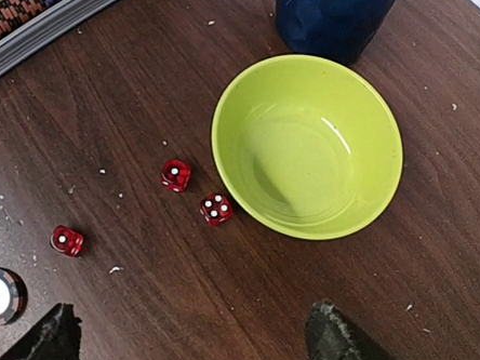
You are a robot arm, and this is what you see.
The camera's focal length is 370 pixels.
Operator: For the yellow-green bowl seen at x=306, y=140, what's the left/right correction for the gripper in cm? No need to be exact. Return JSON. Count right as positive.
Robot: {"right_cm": 8}
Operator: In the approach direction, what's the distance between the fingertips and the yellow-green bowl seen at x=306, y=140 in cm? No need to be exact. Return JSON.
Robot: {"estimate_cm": 15}
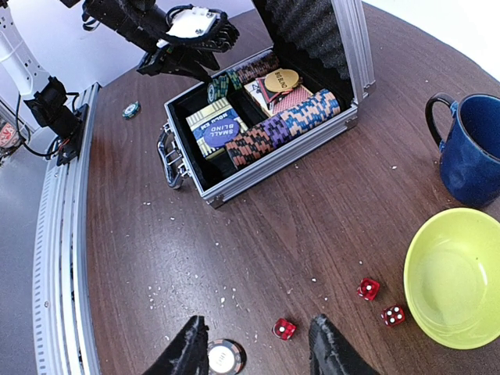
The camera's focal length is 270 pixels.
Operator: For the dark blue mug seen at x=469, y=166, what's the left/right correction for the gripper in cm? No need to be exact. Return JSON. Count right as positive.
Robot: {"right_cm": 19}
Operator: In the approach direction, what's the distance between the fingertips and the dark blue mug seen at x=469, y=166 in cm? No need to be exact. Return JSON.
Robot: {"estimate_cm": 11}
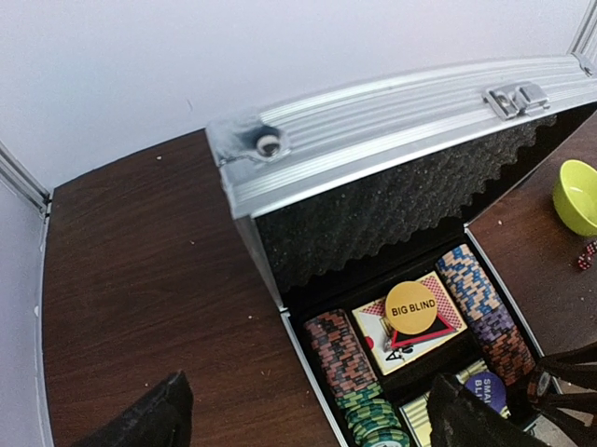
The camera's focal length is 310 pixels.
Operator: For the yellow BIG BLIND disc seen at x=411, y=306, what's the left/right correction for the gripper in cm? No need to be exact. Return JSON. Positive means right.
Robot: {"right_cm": 9}
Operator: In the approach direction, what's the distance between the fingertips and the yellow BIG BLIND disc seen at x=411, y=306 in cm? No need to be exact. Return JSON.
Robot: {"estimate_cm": 14}
